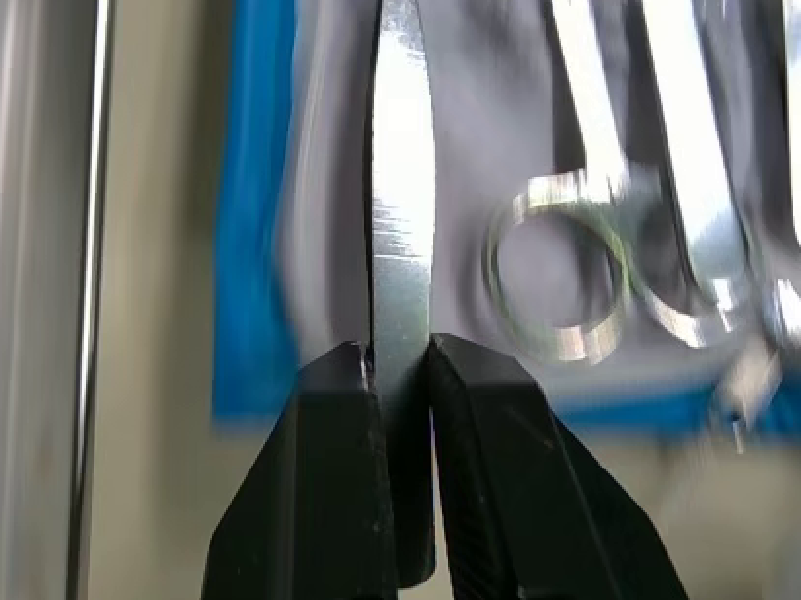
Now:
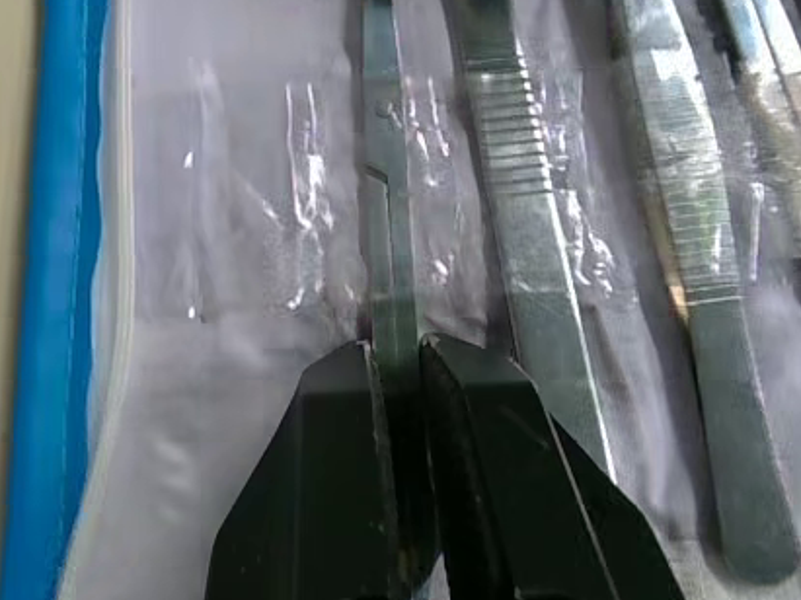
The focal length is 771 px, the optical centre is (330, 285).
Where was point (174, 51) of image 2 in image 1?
out of view
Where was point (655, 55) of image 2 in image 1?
out of view
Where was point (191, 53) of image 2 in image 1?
out of view
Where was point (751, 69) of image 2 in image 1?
out of view
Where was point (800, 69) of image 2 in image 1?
out of view
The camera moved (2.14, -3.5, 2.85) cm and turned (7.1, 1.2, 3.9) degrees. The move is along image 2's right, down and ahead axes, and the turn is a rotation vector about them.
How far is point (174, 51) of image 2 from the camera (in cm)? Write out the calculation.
Same point in image 1: out of view, so can't triangulate
Depth by eye ≈ 12.4 cm
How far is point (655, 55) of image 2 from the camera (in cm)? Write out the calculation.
Same point in image 1: out of view, so can't triangulate
Depth by eye ≈ 12.0 cm
